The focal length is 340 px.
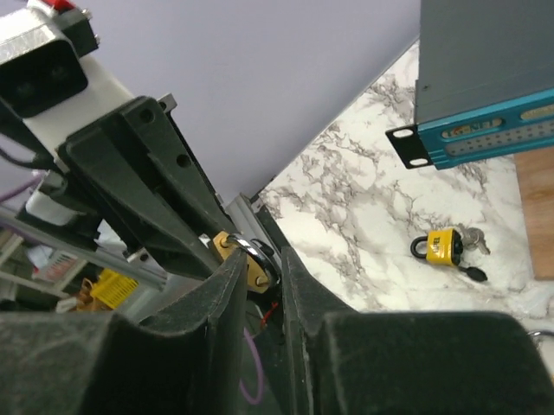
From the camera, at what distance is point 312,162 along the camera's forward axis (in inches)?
29.06

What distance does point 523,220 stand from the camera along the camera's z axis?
43.2 centimetres

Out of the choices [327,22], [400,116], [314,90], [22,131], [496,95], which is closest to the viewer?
[496,95]

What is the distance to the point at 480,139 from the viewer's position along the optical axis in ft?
0.655

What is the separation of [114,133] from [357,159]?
53.2 cm

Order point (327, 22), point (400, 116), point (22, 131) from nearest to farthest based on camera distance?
point (22, 131) < point (400, 116) < point (327, 22)

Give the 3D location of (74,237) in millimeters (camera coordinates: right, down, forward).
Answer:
(-316, 43, 521)

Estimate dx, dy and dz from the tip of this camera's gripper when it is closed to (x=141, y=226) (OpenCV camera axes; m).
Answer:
(-0.081, -0.009, 0.065)

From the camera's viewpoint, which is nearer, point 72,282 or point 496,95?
point 496,95

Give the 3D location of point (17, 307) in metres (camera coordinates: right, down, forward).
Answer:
(-1.648, 0.618, 2.116)

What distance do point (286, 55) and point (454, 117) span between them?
57.5 centimetres

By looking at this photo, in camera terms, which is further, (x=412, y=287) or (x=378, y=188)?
(x=378, y=188)

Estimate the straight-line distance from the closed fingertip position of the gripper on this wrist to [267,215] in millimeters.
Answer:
600

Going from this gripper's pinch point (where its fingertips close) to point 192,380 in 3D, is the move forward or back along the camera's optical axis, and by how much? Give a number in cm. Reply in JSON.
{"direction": "back", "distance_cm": 9.3}

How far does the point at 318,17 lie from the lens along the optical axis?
681 millimetres

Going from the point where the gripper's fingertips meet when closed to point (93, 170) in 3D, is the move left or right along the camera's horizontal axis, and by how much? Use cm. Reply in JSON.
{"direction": "left", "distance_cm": 9.3}

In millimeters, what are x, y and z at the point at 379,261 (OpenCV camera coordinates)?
(156, 81, 527)

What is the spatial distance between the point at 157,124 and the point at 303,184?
1.771ft

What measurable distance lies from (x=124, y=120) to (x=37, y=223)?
1.344 feet

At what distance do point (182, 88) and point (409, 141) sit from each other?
544 mm

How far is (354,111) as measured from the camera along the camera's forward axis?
0.740 metres

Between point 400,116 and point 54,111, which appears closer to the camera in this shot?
point 54,111

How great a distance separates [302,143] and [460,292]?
505 millimetres

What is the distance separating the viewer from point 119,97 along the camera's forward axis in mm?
203

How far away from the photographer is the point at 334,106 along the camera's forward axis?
80.6 centimetres

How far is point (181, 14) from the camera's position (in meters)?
0.584

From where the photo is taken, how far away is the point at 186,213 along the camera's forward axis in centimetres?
21.1
